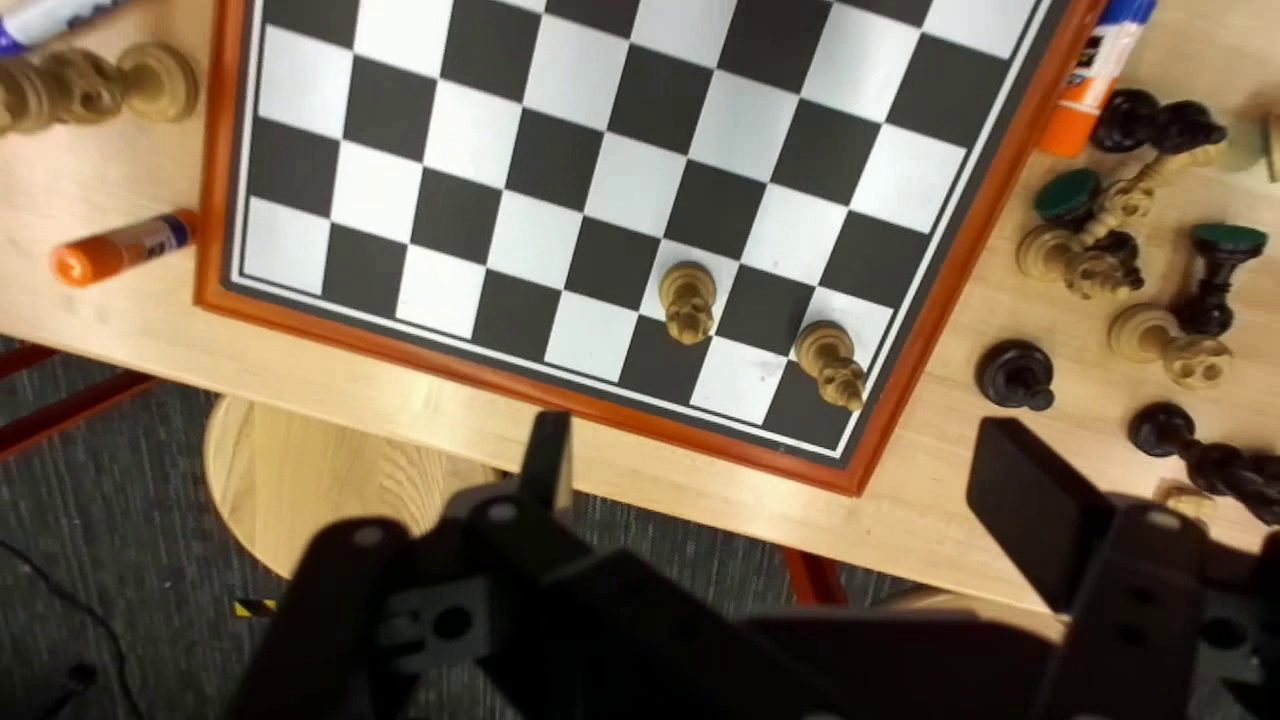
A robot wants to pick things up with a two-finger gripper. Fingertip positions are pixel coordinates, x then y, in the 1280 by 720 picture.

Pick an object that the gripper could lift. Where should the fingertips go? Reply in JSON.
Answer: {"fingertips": [[101, 205], [149, 289]]}

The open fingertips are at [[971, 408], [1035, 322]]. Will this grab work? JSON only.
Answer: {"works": true}

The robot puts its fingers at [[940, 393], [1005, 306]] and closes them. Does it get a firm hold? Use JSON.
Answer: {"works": false, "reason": "misses"}

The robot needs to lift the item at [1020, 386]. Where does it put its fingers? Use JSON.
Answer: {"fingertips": [[960, 365], [1065, 373]]}

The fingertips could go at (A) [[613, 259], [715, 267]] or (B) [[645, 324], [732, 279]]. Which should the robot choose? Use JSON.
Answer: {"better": "B", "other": "slips"}

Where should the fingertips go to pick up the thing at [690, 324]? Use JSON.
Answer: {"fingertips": [[625, 299], [756, 312]]}

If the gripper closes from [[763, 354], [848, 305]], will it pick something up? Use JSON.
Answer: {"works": false, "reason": "slips"}

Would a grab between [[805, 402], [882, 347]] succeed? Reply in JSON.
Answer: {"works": true}

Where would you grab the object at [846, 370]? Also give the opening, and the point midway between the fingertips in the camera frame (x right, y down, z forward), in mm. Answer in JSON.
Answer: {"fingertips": [[782, 375], [873, 337]], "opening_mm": 47, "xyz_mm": [91, -3, 364]}

